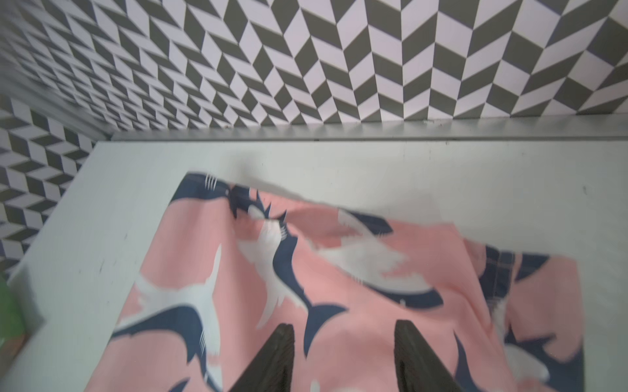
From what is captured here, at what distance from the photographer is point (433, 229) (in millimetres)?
191

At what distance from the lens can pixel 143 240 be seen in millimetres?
300

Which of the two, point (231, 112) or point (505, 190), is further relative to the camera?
point (231, 112)

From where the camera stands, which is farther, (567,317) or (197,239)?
(197,239)

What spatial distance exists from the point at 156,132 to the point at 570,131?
576 mm

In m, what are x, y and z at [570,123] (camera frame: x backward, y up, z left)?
(-0.210, 0.068, -0.243)

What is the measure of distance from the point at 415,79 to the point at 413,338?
217 mm

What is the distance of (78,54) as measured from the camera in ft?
0.924

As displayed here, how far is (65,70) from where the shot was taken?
1.046 ft

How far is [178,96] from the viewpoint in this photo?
0.311 meters

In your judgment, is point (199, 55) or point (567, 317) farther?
point (199, 55)

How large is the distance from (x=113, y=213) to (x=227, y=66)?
283mm

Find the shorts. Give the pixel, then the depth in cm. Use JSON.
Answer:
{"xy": [339, 271], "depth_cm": 19.2}

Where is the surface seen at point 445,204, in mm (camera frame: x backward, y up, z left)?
(-207, -4, -120)

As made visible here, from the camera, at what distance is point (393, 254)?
191 millimetres

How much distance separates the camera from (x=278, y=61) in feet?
0.743

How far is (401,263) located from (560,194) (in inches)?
5.57

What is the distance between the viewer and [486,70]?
7.70 inches
